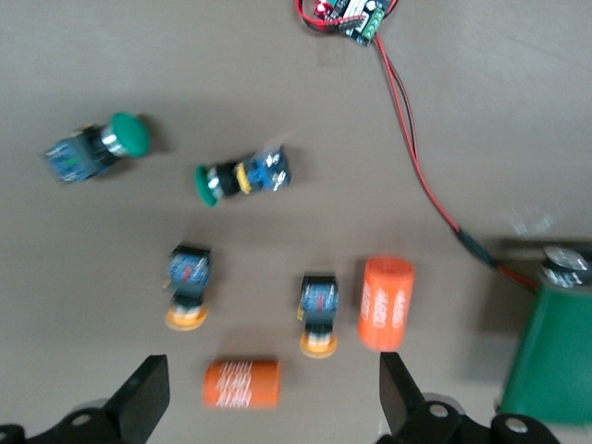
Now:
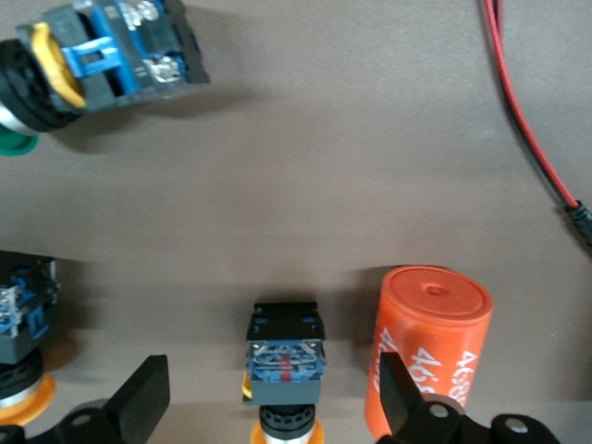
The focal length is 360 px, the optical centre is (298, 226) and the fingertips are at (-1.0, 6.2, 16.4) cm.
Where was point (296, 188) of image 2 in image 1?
[326, 219]
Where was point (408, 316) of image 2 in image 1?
[375, 278]
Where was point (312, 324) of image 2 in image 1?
[332, 283]
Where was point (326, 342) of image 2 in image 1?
[338, 294]
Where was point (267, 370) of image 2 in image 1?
[310, 305]
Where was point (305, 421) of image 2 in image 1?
[327, 333]
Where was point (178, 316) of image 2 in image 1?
[267, 279]
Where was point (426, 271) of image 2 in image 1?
[387, 259]
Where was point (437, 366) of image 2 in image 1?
[386, 303]
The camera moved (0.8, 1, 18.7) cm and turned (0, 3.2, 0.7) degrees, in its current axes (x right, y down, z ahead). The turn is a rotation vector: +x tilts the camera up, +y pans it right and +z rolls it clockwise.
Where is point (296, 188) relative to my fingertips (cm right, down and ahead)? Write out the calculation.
Same point in image 1: (326, 219)
Lens distortion: small
Corrected for the turn = (326, 219) rotated by (0, -3.2, -0.7) degrees = (306, 219)
Shift in y = 219 - 188 = 31 px
Pixels from centre = 219 - 226 = -7 px
Depth = (focal length · move down - pixels from centre · move ahead) / shift = (360 · 1 - (-7) · 18.7) / 31 = (360 - (-130.9)) / 31 = 490.9 / 31 = 15.8 cm
Right of the camera = (x - centre x) · depth / focal length = (296 - 298) · 15.8 / 360 = -0.1 cm
Down from the camera = (y - centre y) · depth / focal length = (188 - 226) · 15.8 / 360 = -1.7 cm
From the fingertips = (right, down, depth) - fingertips = (-0.1, -1.7, 15.8) - (-1.0, 6.2, 16.4) = (0.9, -7.9, -0.6) cm
Between the fingers? no
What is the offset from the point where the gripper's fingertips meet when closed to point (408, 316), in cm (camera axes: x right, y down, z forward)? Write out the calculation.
Same point in image 1: (375, 278)
Lens distortion: small
Corrected for the turn = (375, 278) rotated by (0, -3.2, -0.7) degrees = (355, 277)
Shift in x = 355 - 408 = -53 px
Pixels from centre = 355 - 298 = 57 px
Depth = (focal length · move right - pixels from centre · move ahead) / shift = (360 · 0.8 - 57 · 18.7) / (-53) = (288 - 1065.9) / (-53) = -777.9 / (-53) = 14.7 cm
Right of the camera = (x - centre x) · depth / focal length = (408 - 298) · 14.7 / 360 = 4.5 cm
Down from the camera = (y - centre y) · depth / focal length = (316 - 226) · 14.7 / 360 = 3.7 cm
From the fingertips = (right, down, depth) - fingertips = (4.5, 3.7, 14.7) - (-1.0, 6.2, 16.4) = (5.5, -2.5, -1.7) cm
Between the fingers? no
